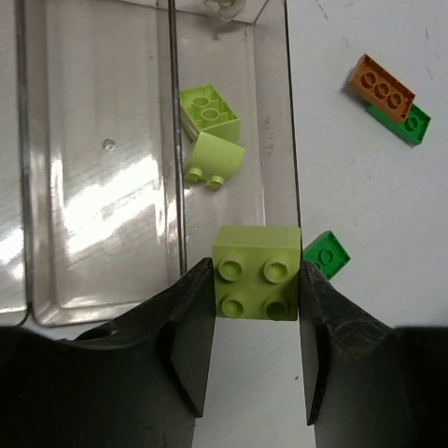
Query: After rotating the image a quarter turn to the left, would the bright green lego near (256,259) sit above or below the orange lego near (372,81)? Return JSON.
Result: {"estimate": "below"}
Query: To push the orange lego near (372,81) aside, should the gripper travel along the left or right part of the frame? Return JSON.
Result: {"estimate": "right"}
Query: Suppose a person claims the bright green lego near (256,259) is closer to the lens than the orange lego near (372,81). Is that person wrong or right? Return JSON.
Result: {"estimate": "right"}
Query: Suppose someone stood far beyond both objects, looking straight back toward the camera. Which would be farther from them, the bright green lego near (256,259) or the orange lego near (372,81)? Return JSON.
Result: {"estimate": "the bright green lego"}
